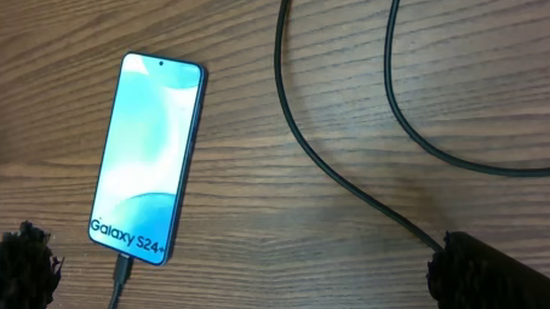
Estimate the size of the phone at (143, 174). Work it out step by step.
Actual span: about 15.6 cm
Edges: (127, 254), (167, 58)
Span in pixels = sqrt((167 - 127)^2 + (254 - 58)^2) = 200 px
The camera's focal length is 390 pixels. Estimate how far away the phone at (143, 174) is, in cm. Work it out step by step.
Depth = focal length * actual span / span in pixels = 390 * 15.6 / 200 = 30.4 cm
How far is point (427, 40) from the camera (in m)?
0.258
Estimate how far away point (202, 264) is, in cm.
29.6
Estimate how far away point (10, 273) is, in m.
0.077
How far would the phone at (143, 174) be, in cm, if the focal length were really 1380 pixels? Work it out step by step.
Depth = focal length * actual span / span in pixels = 1380 * 15.6 / 200 = 107.6 cm
